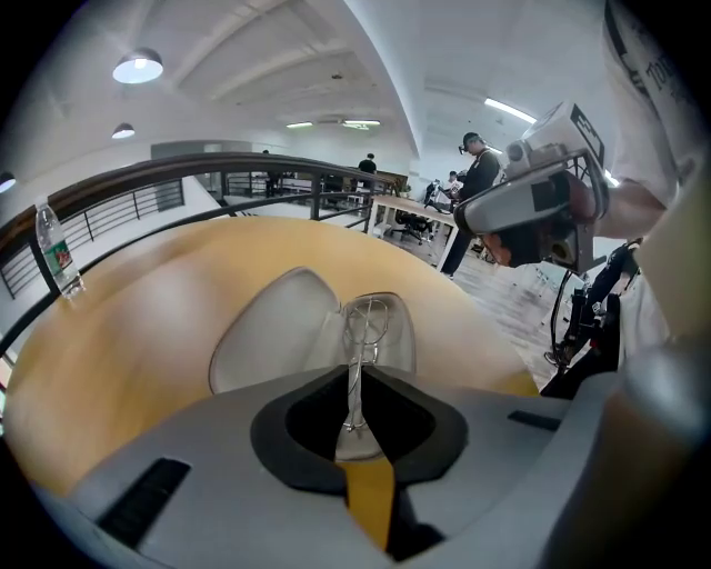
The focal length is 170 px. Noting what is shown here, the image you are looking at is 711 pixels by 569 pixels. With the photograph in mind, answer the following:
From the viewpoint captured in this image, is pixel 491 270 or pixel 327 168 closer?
pixel 327 168

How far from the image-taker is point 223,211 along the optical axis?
0.560m

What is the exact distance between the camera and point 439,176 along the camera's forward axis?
4711mm

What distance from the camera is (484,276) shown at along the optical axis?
2.365 m

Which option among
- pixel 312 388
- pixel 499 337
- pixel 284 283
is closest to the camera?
pixel 312 388

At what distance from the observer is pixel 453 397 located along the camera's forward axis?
58mm

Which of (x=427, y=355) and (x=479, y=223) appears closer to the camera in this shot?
(x=479, y=223)

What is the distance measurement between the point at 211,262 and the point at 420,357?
38.0 cm

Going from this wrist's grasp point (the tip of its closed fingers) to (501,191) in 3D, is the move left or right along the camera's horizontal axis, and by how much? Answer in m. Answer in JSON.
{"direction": "right", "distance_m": 0.090}

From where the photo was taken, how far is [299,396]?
0.203 feet

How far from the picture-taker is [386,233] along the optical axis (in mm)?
3199

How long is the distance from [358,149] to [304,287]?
615.0cm

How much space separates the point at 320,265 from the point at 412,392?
0.276 m

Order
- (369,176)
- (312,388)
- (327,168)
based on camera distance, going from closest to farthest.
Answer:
1. (312,388)
2. (327,168)
3. (369,176)

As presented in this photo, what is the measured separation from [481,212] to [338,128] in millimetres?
6377

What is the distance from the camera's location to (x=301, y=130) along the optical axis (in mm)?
4185

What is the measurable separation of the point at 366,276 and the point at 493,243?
0.211 m

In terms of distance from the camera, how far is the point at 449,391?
0.205 ft

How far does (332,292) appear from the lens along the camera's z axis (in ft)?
0.684

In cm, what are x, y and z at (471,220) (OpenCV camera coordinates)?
(8.1, -4.4, 10.1)

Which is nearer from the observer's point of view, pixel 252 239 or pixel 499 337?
pixel 499 337

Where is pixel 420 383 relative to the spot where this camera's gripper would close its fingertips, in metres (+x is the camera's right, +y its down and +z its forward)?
(0.024, -0.002, -0.036)

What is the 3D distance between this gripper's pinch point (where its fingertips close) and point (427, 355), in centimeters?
11.3

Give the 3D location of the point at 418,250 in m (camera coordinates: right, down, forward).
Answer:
(1.048, -0.542, 2.721)

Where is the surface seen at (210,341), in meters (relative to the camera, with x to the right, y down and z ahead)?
(-0.160, 0.065, 0.144)

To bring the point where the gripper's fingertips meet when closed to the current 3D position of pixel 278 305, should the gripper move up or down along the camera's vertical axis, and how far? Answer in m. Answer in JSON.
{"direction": "up", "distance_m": 0.031}

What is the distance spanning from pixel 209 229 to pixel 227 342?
0.477 m
